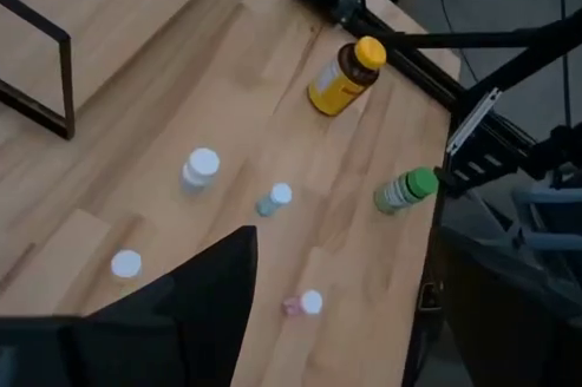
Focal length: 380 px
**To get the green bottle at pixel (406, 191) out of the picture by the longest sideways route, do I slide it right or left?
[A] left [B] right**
[A] left

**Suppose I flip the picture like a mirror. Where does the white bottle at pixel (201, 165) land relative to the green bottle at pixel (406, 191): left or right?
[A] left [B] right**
[B] right

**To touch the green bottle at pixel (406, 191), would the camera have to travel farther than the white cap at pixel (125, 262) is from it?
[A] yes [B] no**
[A] yes

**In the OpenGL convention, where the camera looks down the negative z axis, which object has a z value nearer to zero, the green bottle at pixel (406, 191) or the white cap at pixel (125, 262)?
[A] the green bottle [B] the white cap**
[B] the white cap

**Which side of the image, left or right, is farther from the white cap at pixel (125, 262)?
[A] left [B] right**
[B] right

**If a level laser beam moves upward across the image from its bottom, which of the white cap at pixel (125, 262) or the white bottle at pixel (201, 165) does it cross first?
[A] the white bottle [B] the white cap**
[B] the white cap

